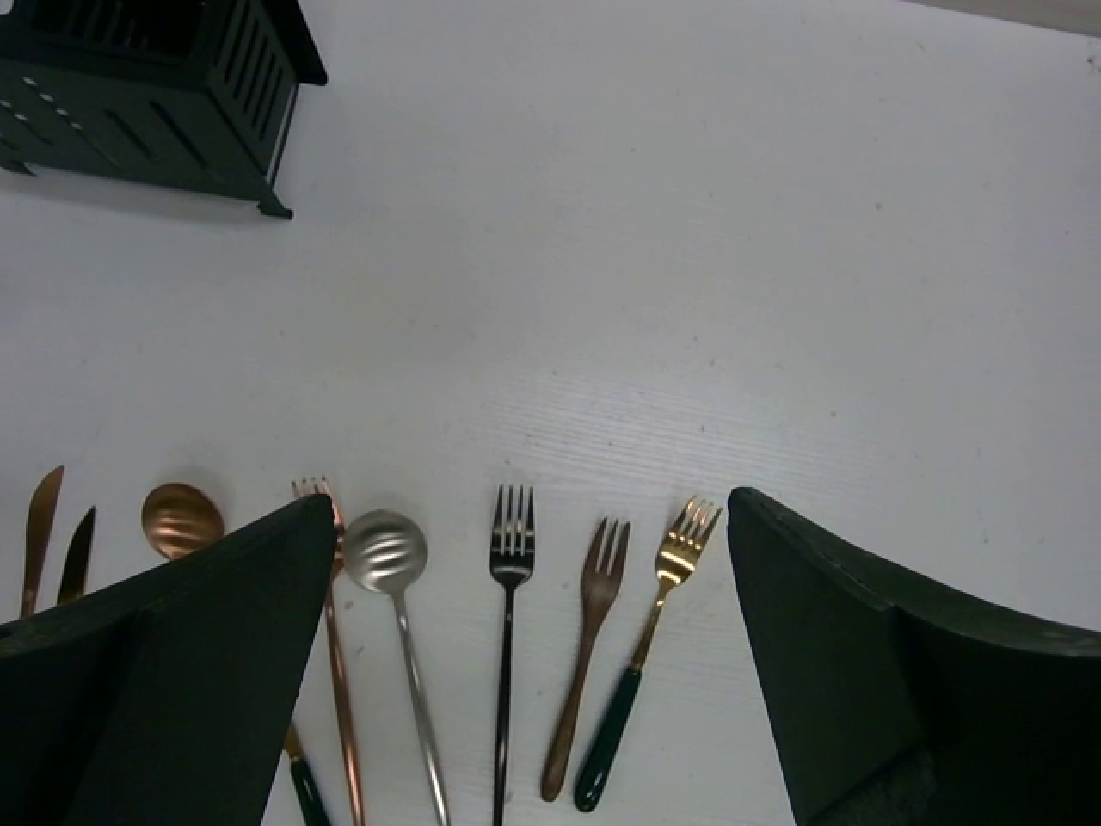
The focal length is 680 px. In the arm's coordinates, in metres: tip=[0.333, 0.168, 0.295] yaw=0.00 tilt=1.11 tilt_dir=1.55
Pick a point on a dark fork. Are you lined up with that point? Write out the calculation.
Dark fork: pixel (513, 523)
Going straight down, the gripper lands at: (524, 556)
Offset right in the image ≈ -0.006 m
Offset up in the image ≈ 0.019 m
Image right, in the arm's axes = (cos(yaw), sin(yaw)) = (cos(0.00), sin(0.00)) = (1.000, 0.000)
Image up, in the arm's axes = (-sin(yaw), cos(yaw)) = (0.000, 1.000)
Move = offset right * image right + offset up * image up = -0.006 * (1.000, 0.000) + 0.019 * (0.000, 1.000) = (-0.006, 0.019) m
New position = tip + move = (0.333, 0.168) + (-0.006, 0.019) = (0.327, 0.187) m
Length of the move = sqrt((-0.006)^2 + 0.019^2) = 0.01992 m
Lined up (within 0.02 m)? 0.01992 < 0.02, so yes
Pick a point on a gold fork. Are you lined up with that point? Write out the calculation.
Gold fork: pixel (690, 532)
Going straight down, the gripper lands at: (524, 556)
Offset right in the image ≈ 0.102 m
Offset up in the image ≈ 0.014 m
Image right, in the arm's axes = (cos(yaw), sin(yaw)) = (cos(0.00), sin(0.00)) = (1.000, 0.000)
Image up, in the arm's axes = (-sin(yaw), cos(yaw)) = (0.000, 1.000)
Move = offset right * image right + offset up * image up = 0.102 * (1.000, 0.000) + 0.014 * (0.000, 1.000) = (0.102, 0.014) m
New position = tip + move = (0.333, 0.168) + (0.102, 0.014) = (0.435, 0.182) m
Length of the move = sqrt(0.102^2 + 0.014^2) = 0.103 m
Lined up (within 0.02 m)? 0.103 >= 0.02, so no
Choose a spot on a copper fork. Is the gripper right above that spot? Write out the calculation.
Copper fork: pixel (341, 692)
Going straight down, the gripper lands at: (524, 556)
Offset right in the image ≈ -0.104 m
Offset up in the image ≈ -0.076 m
Image right, in the arm's axes = (cos(yaw), sin(yaw)) = (cos(0.00), sin(0.00)) = (1.000, 0.000)
Image up, in the arm's axes = (-sin(yaw), cos(yaw)) = (0.000, 1.000)
Move = offset right * image right + offset up * image up = -0.104 * (1.000, 0.000) + (-0.076) * (0.000, 1.000) = (-0.104, -0.076) m
New position = tip + move = (0.333, 0.168) + (-0.104, -0.076) = (0.229, 0.092) m
Length of the move = sqrt((-0.104)^2 + (-0.076)^2) = 0.129 m
Lined up (within 0.02 m)? 0.129 >= 0.02, so no
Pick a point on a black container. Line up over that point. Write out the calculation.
Black container: pixel (169, 93)
Going straight down, the gripper lands at: (524, 556)
Offset right in the image ≈ -0.170 m
Offset up in the image ≈ 0.210 m
Image right, in the arm's axes = (cos(yaw), sin(yaw)) = (cos(0.00), sin(0.00)) = (1.000, 0.000)
Image up, in the arm's axes = (-sin(yaw), cos(yaw)) = (0.000, 1.000)
Move = offset right * image right + offset up * image up = -0.170 * (1.000, 0.000) + 0.210 * (0.000, 1.000) = (-0.170, 0.210) m
New position = tip + move = (0.333, 0.168) + (-0.170, 0.210) = (0.163, 0.378) m
Length of the move = sqrt((-0.170)^2 + 0.210^2) = 0.270 m
Lined up already (within 0.02 m)? 0.270 >= 0.02, so no
